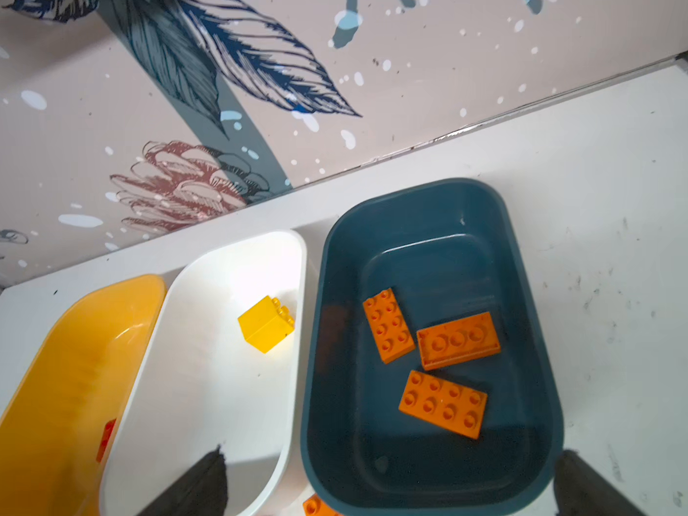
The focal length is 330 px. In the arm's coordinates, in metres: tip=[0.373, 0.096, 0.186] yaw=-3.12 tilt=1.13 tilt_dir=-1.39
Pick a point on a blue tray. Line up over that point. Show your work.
Blue tray: at (430, 508)
Going straight down, the gripper lands at: (454, 504)
Error right in the image ≈ -0.013 m
Error up in the image ≈ -0.002 m
Image right, in the arm's axes = (cos(yaw), sin(yaw)) = (cos(-3.12), sin(-3.12)) = (-1.000, -0.022)
Image up, in the arm's axes = (-sin(yaw), cos(yaw)) = (0.022, -1.000)
Move = error right · image right + error up · image up = -0.013 · (-1.000, -0.022) + (-0.002) · (0.022, -1.000) = (0.013, 0.002) m
Target = tip + move = (0.373, 0.096) + (0.013, 0.002) = (0.386, 0.098) m
Distance to move = √(0.013² + 0.002²) = 0.013 m
Lined up to begin with (within 0.02 m)? 0.013 < 0.02, so yes
